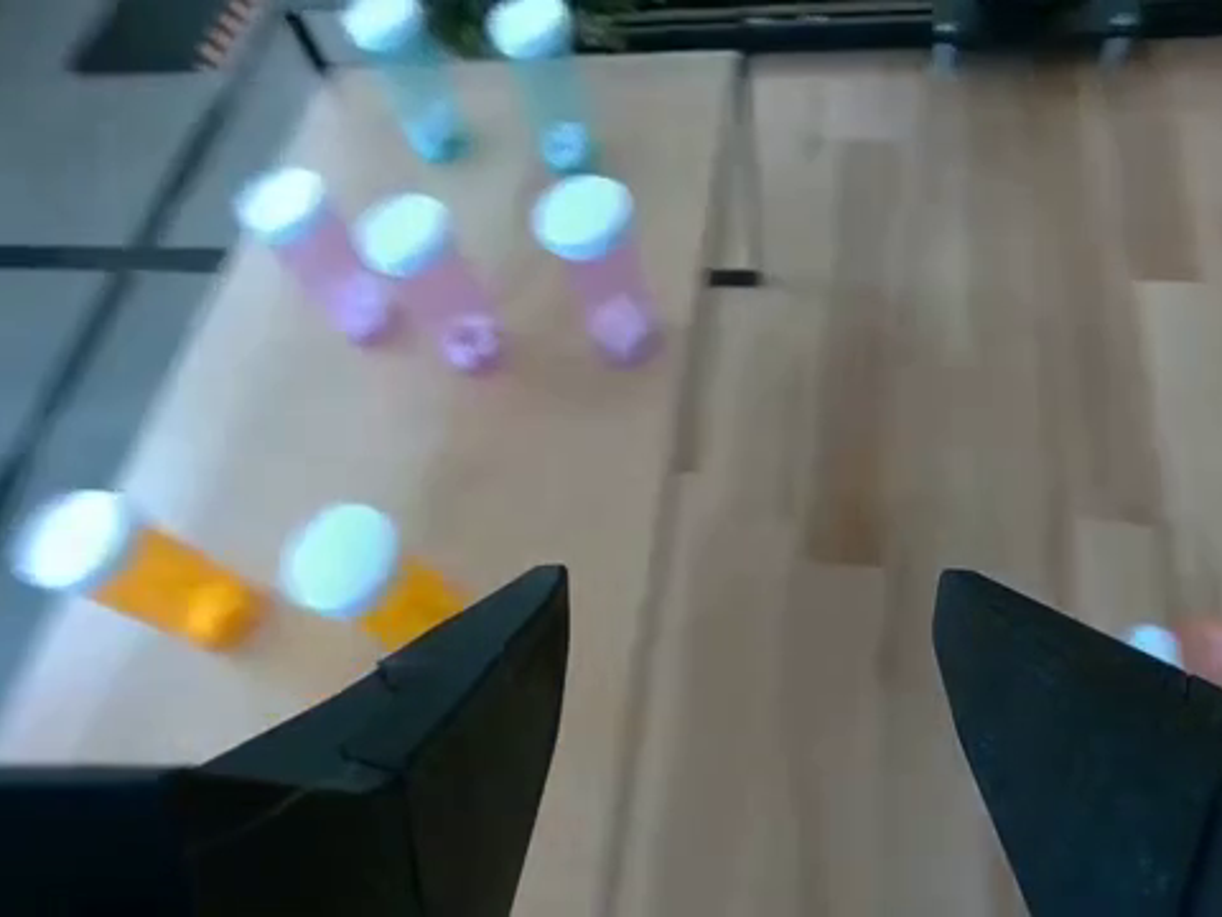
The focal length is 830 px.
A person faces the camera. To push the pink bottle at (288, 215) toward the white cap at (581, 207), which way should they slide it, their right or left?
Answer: left
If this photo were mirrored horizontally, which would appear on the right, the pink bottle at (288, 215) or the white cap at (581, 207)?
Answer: the pink bottle
